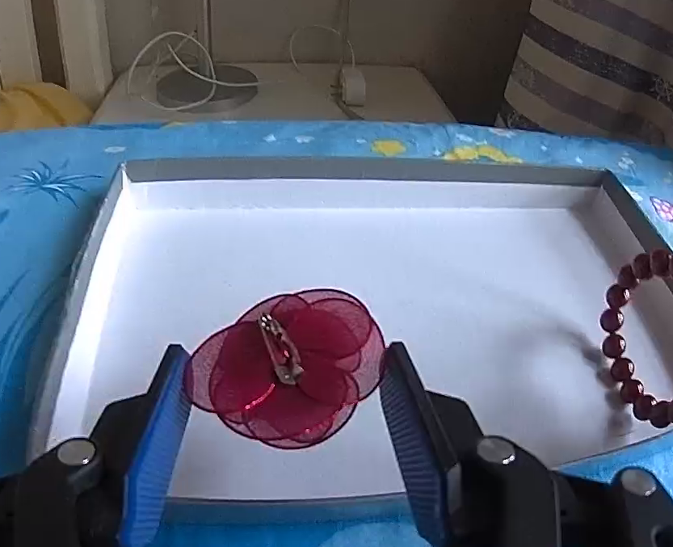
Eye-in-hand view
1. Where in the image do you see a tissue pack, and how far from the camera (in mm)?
I can't spot any tissue pack.
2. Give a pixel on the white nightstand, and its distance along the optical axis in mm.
[289, 100], 670 millimetres
